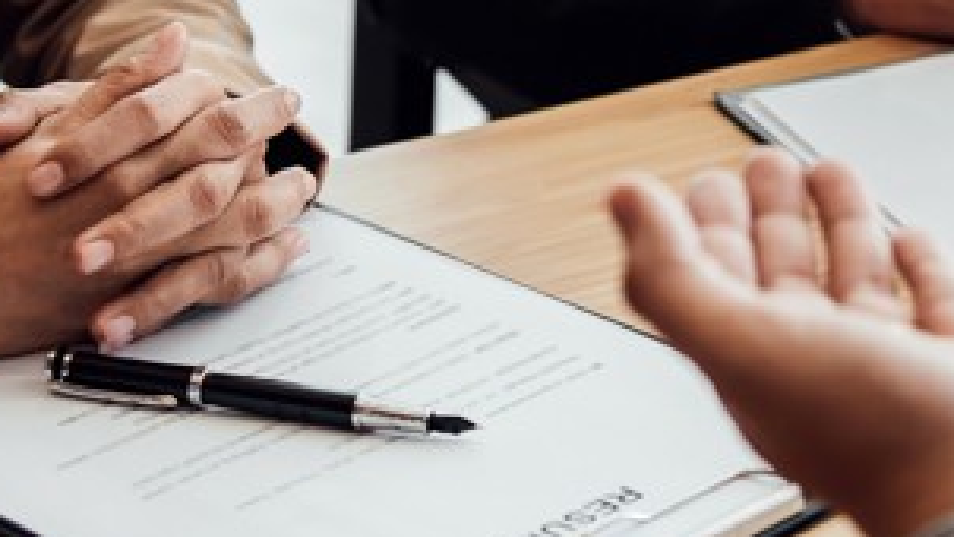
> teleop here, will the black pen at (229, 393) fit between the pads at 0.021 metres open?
Yep
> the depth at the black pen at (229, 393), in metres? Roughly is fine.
The camera is 1.24 metres from the black pen at (229, 393).
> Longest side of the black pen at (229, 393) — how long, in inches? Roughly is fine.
Probably 5 inches.
